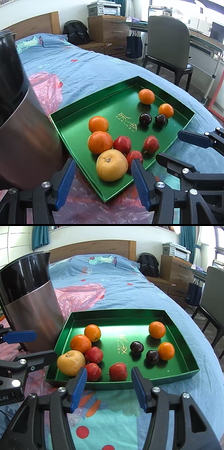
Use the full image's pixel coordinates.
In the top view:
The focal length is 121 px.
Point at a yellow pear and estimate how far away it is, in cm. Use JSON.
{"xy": [111, 165], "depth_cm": 17.1}
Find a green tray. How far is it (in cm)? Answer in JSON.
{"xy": [117, 103], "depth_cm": 31.6}
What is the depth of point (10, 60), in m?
0.07
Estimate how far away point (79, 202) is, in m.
0.16
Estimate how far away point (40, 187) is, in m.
0.07
